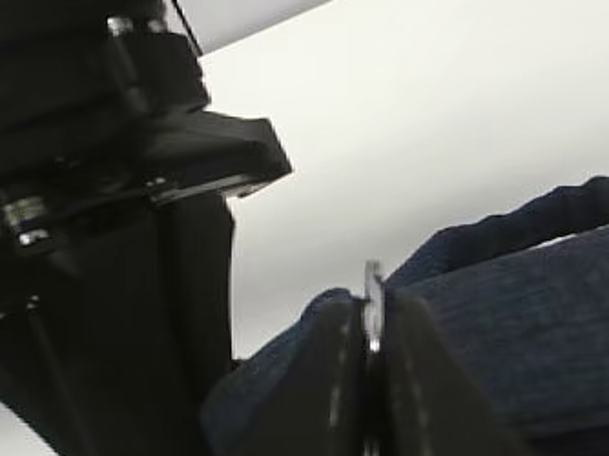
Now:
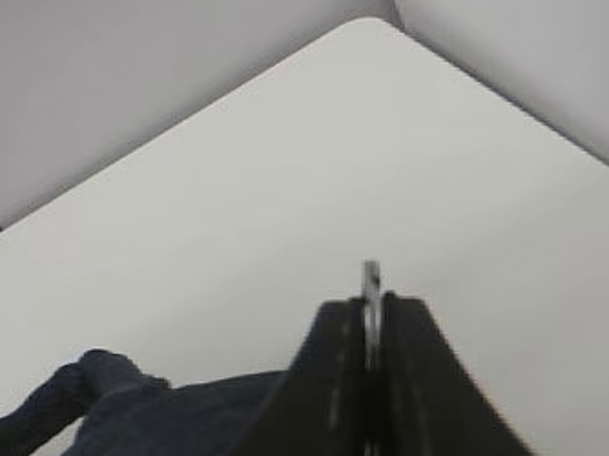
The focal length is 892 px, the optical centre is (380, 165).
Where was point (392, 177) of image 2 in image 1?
[608, 60]
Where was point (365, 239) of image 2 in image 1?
[584, 111]
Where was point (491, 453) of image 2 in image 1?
on the gripper
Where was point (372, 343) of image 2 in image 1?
on the gripper
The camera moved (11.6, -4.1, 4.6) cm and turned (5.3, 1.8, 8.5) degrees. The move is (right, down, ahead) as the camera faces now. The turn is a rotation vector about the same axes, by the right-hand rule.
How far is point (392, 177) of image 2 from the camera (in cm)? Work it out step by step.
Same point in image 1: (608, 60)
Lens distortion: small
Without the rotation = (608, 60) rotated by (-5.3, -1.8, -8.5) degrees = (565, 113)
Parallax in x = 565 − 392 = 173 px
Pixels from centre = 565 − 380 = 185 px
Depth = (focal length × move right − pixels from centre × move ahead) / parallax = (892 × 11.6 − 185 × 4.6) / 173 = (10347.2 − 851) / 173 = 9496.2 / 173 = 54.9 cm
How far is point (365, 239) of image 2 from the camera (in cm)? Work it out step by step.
Same point in image 1: (584, 111)
Lens distortion: small
Without the rotation = (584, 111) rotated by (-5.3, -1.8, -8.5) degrees = (550, 166)
Parallax in x = 550 − 365 = 185 px
Pixels from centre = 550 − 380 = 170 px
Depth = (focal length × move right − pixels from centre × move ahead) / parallax = (892 × 11.6 − 170 × 4.6) / 185 = (10347.2 − 782) / 185 = 9565.2 / 185 = 51.7 cm
